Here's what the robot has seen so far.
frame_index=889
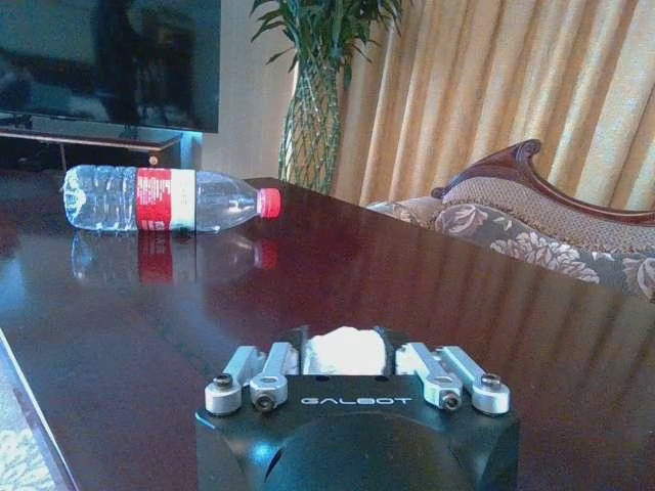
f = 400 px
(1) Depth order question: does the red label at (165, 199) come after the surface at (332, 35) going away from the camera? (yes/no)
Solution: No
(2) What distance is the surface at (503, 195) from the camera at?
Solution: Roughly 1.5 meters
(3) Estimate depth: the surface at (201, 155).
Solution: Roughly 2.5 meters
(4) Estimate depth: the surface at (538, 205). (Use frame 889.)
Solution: Roughly 1.4 meters
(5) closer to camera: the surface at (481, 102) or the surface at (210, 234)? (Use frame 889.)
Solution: The surface at (210, 234)
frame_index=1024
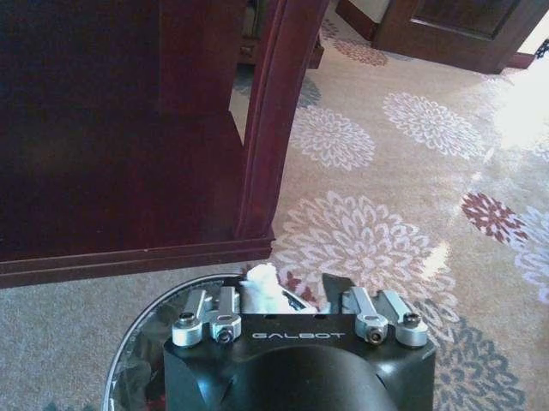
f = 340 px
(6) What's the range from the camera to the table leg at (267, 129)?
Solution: Roughly 0.5 meters
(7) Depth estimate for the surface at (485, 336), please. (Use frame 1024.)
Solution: Roughly 0.7 meters
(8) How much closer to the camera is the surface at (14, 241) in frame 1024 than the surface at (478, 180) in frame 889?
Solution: 1.0 meters
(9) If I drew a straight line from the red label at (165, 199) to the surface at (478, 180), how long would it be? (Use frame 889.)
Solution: Roughly 1.4 meters
